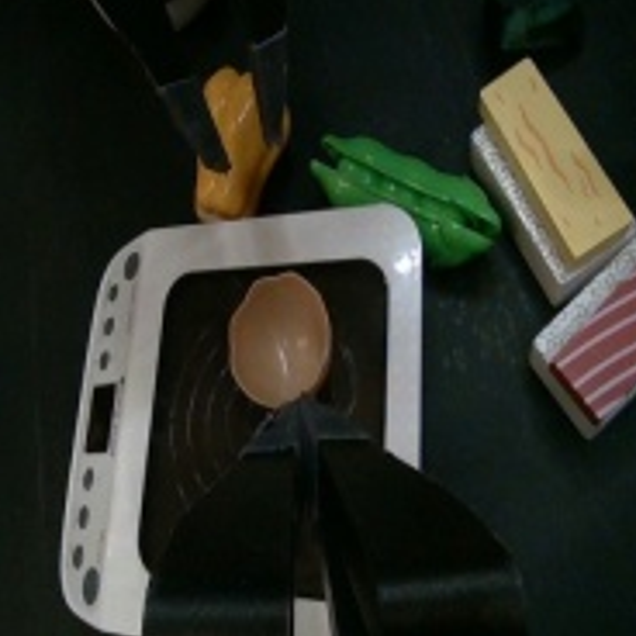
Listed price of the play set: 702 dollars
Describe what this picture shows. A black gripper reaches over a white-framed panel with a pinkish, eggshell-like cup on it, with a green pod, an orange-yellow item and food-like blocks nearby on a dark surface.
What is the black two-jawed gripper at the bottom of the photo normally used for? It is used for grasping and moving objects.
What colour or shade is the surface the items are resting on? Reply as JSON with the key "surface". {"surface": "dark, nearly black"}
Would you say the point at (240, 136) or the spot at pixel (236, 630) is farther from the camera? Reply in plain English. It's the point at (240, 136).
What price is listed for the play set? 702 dollars
